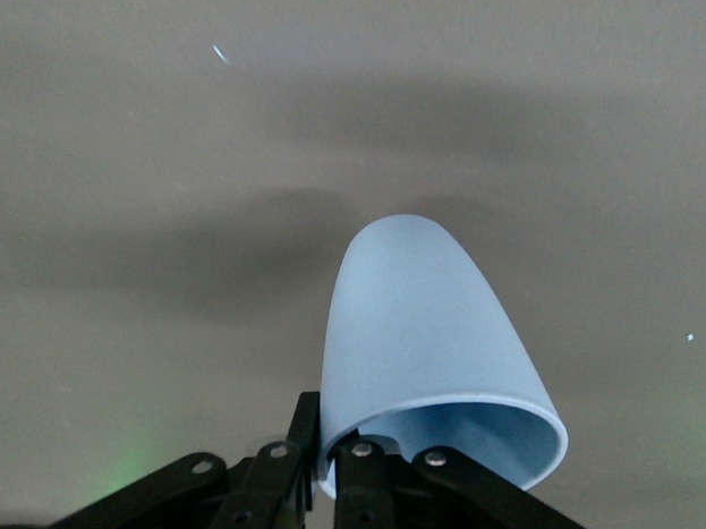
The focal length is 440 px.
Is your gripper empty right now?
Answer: No, your gripper is holding something by its rim.
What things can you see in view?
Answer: I can see a pale blue cup, my black gripper fingers with screws, and a plain greyish surface behind them.
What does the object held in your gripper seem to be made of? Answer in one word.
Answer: Plastic
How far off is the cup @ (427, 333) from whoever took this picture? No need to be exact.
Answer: 5 inches.
